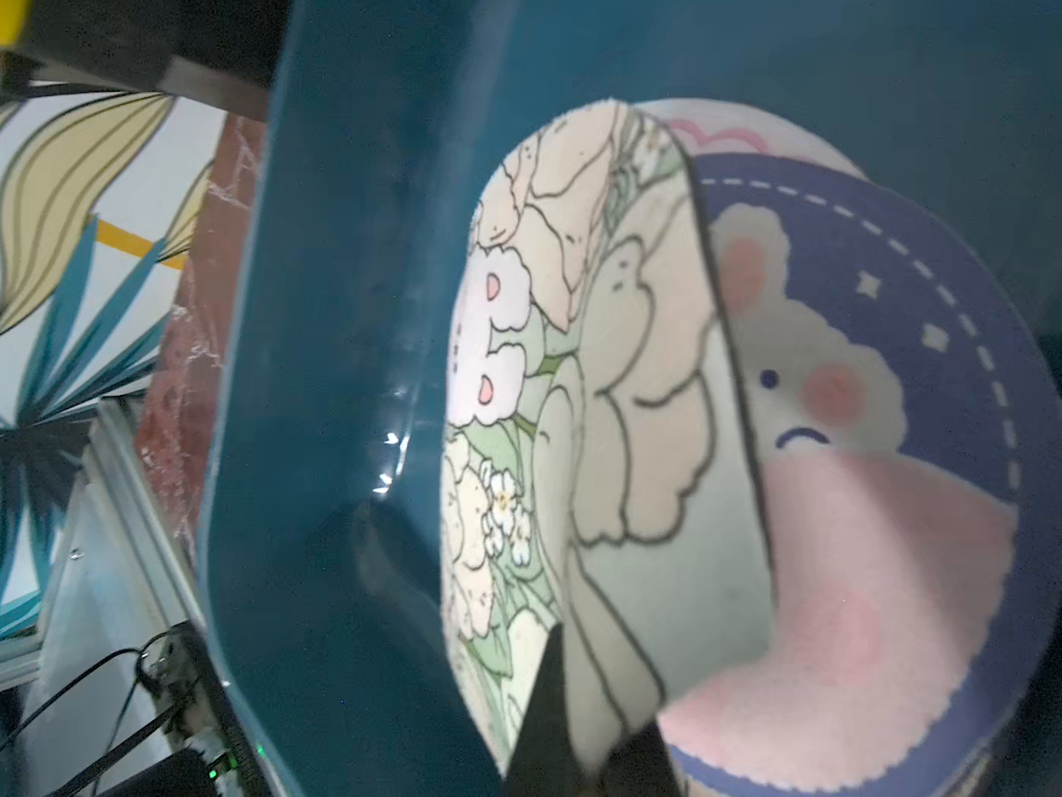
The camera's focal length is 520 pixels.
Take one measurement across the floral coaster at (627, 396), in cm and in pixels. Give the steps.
Actual size ≈ 11.8 cm
Edge pixels: (526, 139), (632, 735)
Apparent size = √((632 - 526)² + (735 - 139)²) = 605 px
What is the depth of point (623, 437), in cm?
6.5
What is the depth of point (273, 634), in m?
0.205
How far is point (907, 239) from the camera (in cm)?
12.4
